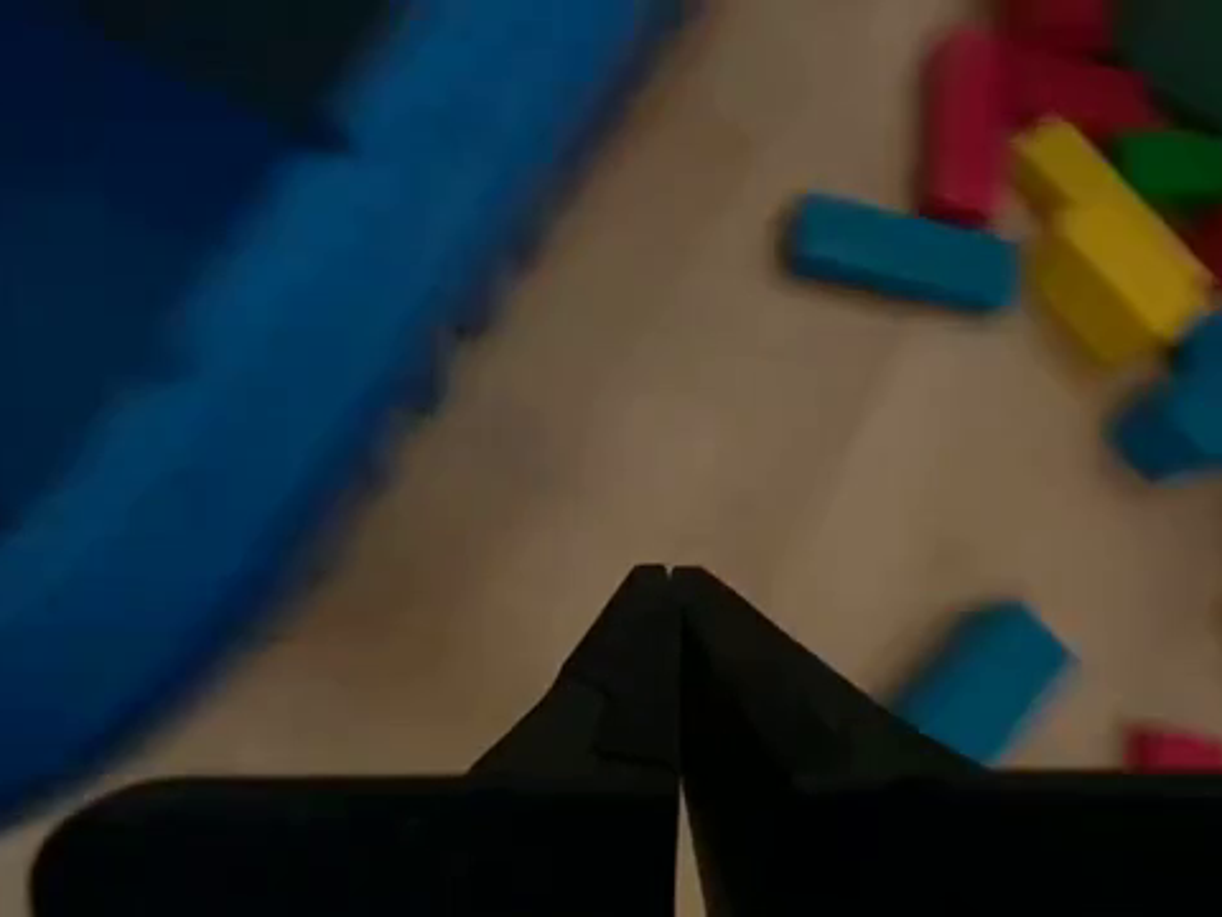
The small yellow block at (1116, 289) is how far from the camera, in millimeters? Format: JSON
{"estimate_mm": 311}
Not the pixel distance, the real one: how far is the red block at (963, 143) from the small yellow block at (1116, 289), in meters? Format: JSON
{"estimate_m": 0.080}
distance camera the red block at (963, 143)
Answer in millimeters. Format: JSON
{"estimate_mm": 320}
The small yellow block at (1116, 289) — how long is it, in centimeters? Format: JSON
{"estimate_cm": 6.1}
